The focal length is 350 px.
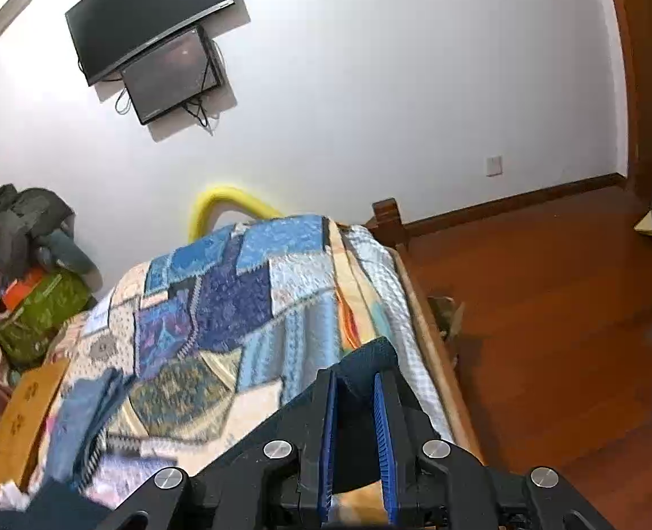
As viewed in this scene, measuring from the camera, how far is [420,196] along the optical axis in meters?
1.61

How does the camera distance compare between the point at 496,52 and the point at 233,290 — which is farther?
the point at 496,52

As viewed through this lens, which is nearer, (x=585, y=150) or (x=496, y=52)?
(x=496, y=52)

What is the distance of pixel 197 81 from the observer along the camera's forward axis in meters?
1.20

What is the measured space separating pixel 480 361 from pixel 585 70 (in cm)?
154.2

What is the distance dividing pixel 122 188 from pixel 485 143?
68.55 inches

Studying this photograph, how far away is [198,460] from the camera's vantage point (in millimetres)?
409

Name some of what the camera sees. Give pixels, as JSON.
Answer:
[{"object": "dark teal pants", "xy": [369, 361]}]

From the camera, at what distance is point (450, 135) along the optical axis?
56.83 inches

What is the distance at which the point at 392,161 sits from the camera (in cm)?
151.0

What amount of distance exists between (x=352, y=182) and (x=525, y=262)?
83.2cm

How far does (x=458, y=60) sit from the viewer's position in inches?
49.22

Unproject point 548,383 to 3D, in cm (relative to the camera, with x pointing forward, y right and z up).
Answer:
(84.5, 65.5, -34.1)

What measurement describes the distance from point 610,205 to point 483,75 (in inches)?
37.74

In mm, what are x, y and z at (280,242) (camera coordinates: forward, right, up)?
(762, -99, 50)

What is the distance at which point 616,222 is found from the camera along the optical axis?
1274 mm

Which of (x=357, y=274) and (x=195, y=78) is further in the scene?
(x=195, y=78)

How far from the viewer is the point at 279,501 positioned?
0.07 metres
